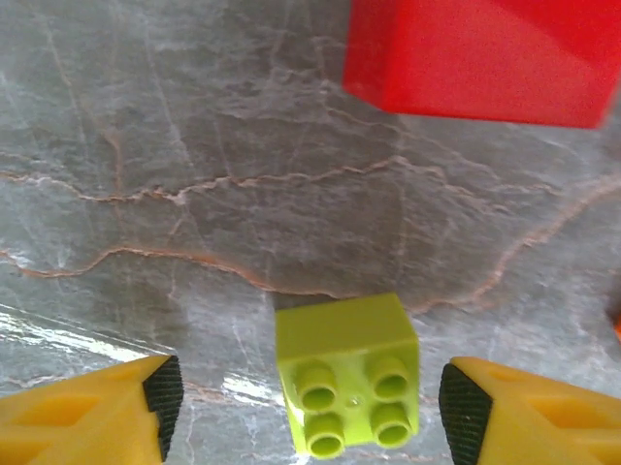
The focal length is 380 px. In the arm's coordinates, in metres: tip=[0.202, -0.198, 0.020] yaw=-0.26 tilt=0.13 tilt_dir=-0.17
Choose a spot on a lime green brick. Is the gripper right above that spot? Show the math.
Lime green brick: at (347, 373)
Spot straight below the gripper: (310, 374)
Error right in the picture ≈ 0.008 m
Error up in the picture ≈ 0.006 m
Picture right, in the arm's axes = (cos(yaw), sin(yaw)) = (cos(-0.26), sin(-0.26)) = (0.966, -0.257)
Picture up, in the arm's axes = (-sin(yaw), cos(yaw)) = (0.257, 0.966)
Move = error right × picture right + error up × picture up = 0.008 × (0.966, -0.257) + 0.006 × (0.257, 0.966) = (0.009, 0.004) m
Target = tip + move = (0.202, -0.198) + (0.009, 0.004) = (0.211, -0.194) m
Distance to move = √(0.009² + 0.004²) = 0.010 m
Lined up (within 0.02 m)? 0.010 < 0.02, so yes
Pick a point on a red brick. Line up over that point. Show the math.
Red brick: at (480, 58)
Spot straight below the gripper: (310, 374)
Error right in the picture ≈ 0.020 m
Error up in the picture ≈ 0.070 m
Picture right, in the arm's axes = (cos(yaw), sin(yaw)) = (cos(-0.26), sin(-0.26)) = (0.966, -0.257)
Picture up, in the arm's axes = (-sin(yaw), cos(yaw)) = (0.257, 0.966)
Move = error right × picture right + error up × picture up = 0.020 × (0.966, -0.257) + 0.070 × (0.257, 0.966) = (0.037, 0.062) m
Target = tip + move = (0.202, -0.198) + (0.037, 0.062) = (0.239, -0.136) m
Distance to move = √(0.037² + 0.062²) = 0.072 m
Already lined up (within 0.02 m)? 0.072 ≥ 0.02, so no
